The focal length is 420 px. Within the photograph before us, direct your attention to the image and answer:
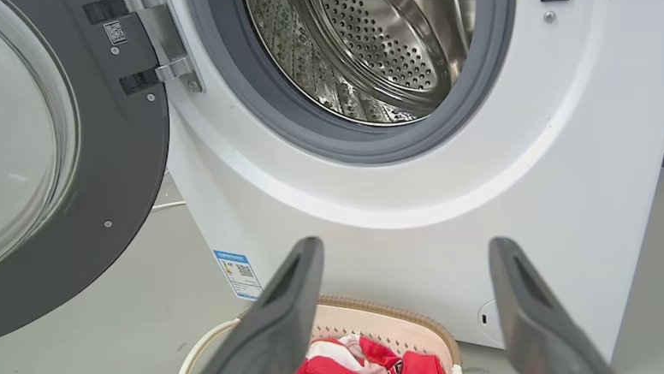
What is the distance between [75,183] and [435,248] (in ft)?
1.304

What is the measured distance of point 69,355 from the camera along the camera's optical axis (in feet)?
2.690

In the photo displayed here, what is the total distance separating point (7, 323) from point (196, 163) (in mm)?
274

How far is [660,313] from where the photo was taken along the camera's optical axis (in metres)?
0.553

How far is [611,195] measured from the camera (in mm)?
361

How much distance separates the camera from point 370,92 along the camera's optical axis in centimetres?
81.2

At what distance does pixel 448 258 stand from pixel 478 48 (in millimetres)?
243

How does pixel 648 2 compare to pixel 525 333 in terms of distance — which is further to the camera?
pixel 648 2

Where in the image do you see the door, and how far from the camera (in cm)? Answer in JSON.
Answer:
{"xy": [119, 144], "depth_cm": 50.5}

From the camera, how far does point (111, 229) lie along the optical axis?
1.724 ft

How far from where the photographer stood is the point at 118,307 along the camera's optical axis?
90.9 cm

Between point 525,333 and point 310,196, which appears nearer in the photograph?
point 525,333

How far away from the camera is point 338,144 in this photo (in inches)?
19.91

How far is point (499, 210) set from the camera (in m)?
0.426

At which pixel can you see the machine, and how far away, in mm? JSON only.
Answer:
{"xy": [581, 135], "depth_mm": 348}

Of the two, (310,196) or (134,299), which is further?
(134,299)

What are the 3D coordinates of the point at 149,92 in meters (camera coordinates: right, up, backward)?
(-0.200, 0.103, -0.514)

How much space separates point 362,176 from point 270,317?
16.88 inches

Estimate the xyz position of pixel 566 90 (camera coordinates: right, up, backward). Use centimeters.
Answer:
(20.2, 8.5, -34.9)
